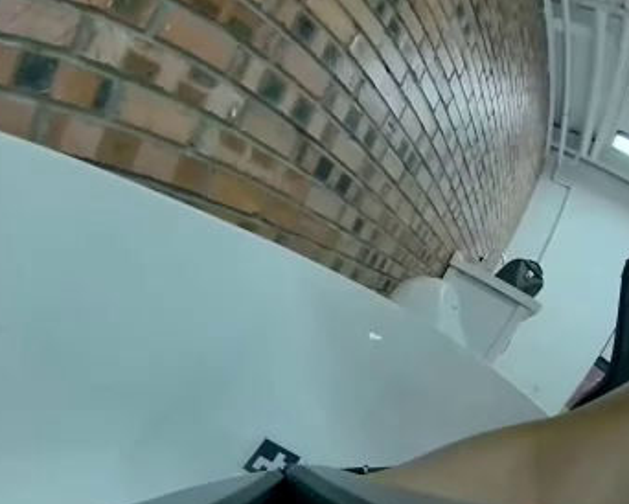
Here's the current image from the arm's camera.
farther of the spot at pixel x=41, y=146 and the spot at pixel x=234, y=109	the spot at pixel x=234, y=109
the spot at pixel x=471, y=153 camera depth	105.5 cm
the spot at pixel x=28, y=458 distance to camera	16.8 cm
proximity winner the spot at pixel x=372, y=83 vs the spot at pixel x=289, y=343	the spot at pixel x=289, y=343
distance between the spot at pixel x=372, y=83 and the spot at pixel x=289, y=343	54.6 cm
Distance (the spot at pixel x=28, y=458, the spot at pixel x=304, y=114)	66.6 cm
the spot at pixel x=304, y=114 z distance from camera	48.6 cm
